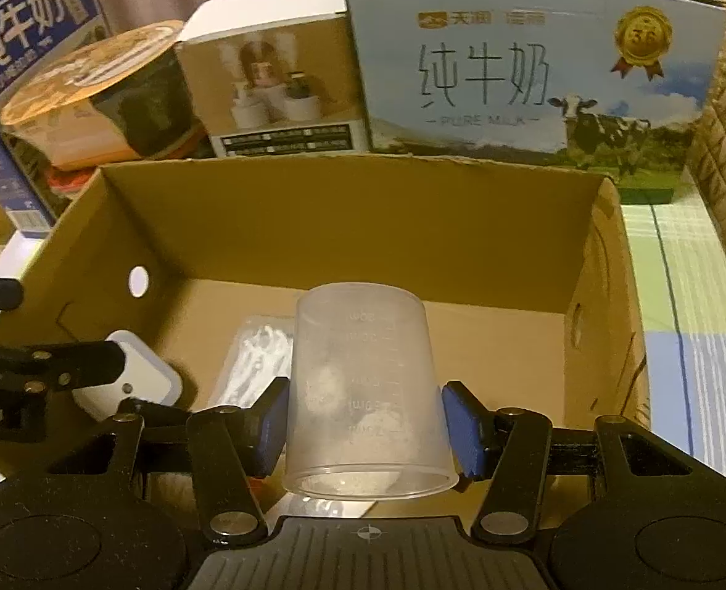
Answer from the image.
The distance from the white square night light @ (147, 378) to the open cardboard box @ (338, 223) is 16.5 cm.
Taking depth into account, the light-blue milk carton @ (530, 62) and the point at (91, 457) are 31.3 cm apart.
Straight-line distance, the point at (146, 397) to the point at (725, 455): 39.1 cm.
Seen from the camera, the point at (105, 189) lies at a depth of 28.8 cm.
